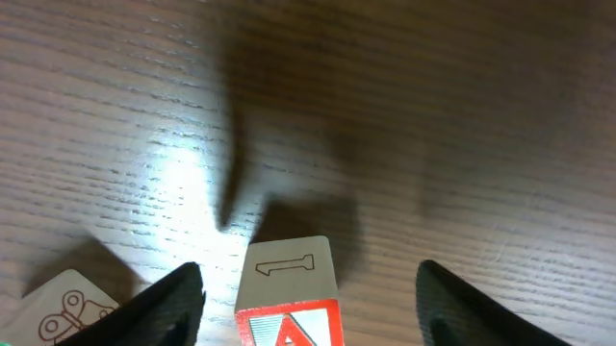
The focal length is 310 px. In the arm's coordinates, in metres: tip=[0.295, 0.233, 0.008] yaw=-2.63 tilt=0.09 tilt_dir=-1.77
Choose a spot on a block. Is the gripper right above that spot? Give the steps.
Block: at (287, 308)
Where the gripper would land: (304, 286)
Error right in the image ~ -0.005 m
Error up in the image ~ 0.001 m
Image right, in the arm's axes = (cos(yaw), sin(yaw)) = (cos(-2.63), sin(-2.63)) = (-0.872, -0.490)
Image up, in the arm's axes = (-sin(yaw), cos(yaw)) = (0.490, -0.872)
Move = error right * image right + error up * image up = -0.005 * (-0.872, -0.490) + 0.001 * (0.490, -0.872) = (0.005, 0.002) m
Goal = tip + move = (0.295, 0.233) + (0.005, 0.002) = (0.300, 0.235) m
Length of the move = sqrt(0.005**2 + 0.002**2) = 0.005 m
Lined up (within 0.02 m)? 0.005 < 0.02, so yes
